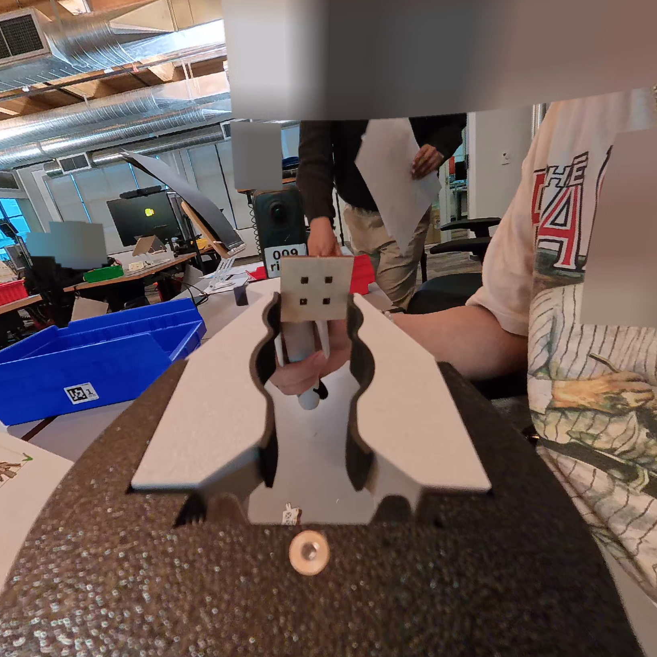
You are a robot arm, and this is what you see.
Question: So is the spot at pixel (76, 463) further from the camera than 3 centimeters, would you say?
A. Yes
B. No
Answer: A

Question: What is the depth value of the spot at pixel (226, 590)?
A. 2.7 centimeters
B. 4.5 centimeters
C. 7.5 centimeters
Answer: B

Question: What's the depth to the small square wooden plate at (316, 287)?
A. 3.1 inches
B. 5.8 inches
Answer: B

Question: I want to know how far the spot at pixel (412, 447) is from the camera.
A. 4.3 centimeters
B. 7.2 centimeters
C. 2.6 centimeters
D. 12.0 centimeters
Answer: B

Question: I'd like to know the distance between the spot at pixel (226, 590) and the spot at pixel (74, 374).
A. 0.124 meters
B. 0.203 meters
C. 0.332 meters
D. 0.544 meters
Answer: D

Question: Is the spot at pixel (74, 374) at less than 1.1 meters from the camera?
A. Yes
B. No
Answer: A

